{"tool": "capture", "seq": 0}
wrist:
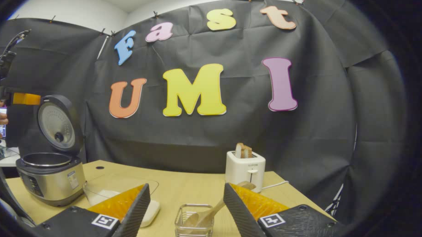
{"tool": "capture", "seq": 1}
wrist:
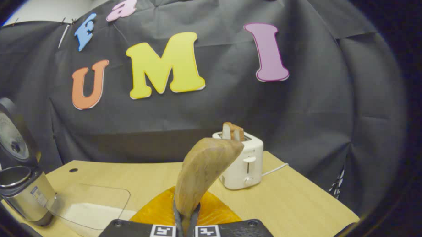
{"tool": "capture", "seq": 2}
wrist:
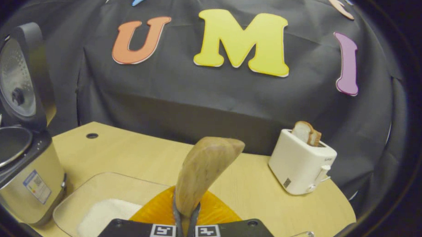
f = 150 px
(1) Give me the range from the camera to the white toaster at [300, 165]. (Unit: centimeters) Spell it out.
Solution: Thirty-four centimetres
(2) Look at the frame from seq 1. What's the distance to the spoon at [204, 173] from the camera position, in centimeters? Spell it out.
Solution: Nine centimetres
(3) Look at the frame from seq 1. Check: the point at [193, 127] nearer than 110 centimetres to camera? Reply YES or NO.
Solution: YES
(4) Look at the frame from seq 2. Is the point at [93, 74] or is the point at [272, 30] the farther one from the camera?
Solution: The point at [93, 74]
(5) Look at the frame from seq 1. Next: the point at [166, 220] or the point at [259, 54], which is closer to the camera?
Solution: The point at [166, 220]
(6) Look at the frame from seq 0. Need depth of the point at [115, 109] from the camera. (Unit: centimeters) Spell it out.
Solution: Ninety centimetres
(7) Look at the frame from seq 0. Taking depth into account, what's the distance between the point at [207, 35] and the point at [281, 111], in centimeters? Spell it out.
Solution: Sixty-six centimetres
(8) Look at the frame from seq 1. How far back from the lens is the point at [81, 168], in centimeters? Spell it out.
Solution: Fifty-three centimetres
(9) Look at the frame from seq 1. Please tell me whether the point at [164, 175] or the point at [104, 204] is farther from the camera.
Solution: The point at [164, 175]
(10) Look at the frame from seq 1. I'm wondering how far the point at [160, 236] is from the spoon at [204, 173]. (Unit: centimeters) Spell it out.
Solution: Five centimetres
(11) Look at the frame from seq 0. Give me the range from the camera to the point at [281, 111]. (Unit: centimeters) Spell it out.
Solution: Sixty-eight centimetres
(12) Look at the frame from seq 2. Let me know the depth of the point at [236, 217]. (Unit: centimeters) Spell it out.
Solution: Eight centimetres
